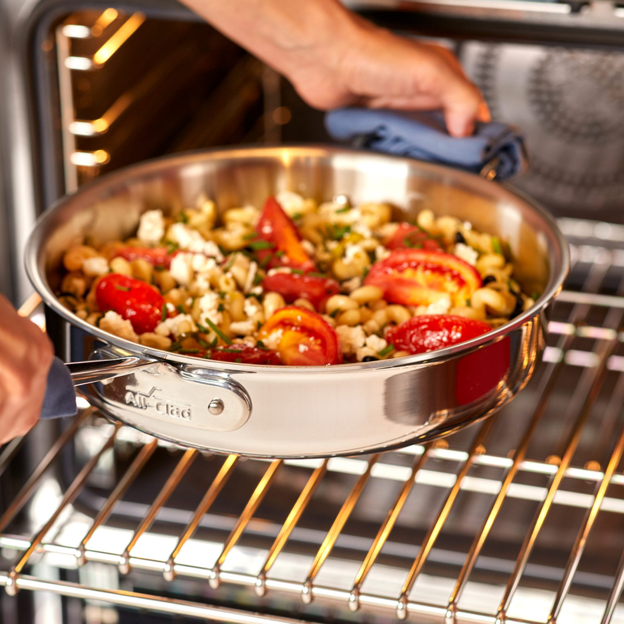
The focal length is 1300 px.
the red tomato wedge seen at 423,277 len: 6.3 cm
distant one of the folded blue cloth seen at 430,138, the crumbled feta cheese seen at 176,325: the folded blue cloth
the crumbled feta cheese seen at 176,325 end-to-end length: 2.1 cm
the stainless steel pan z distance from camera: 59.6 cm
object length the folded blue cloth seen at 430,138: 12.6 cm
